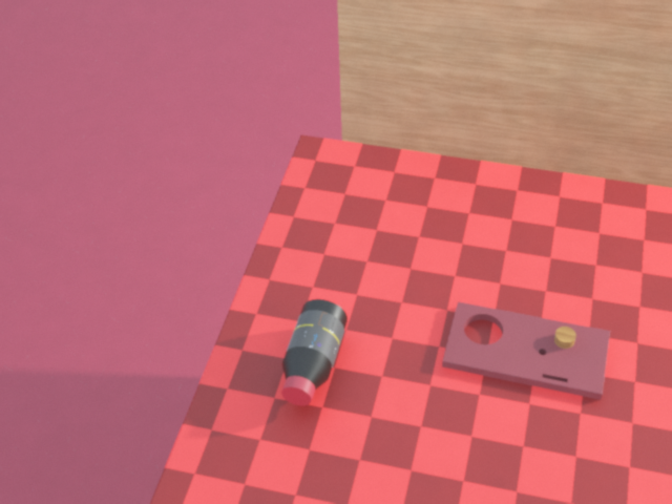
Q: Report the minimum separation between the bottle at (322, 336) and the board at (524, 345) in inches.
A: approx. 4 inches
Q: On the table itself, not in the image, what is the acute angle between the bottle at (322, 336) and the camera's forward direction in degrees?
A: approx. 17 deg
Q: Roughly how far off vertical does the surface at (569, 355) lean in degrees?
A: approx. 90 deg
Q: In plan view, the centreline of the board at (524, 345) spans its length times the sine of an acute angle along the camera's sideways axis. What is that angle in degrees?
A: approx. 72 deg
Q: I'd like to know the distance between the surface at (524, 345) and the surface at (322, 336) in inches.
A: approx. 8 inches
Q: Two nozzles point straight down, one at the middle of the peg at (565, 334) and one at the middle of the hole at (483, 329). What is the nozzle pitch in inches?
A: approx. 3 inches
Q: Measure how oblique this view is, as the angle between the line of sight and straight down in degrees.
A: approx. 42 deg
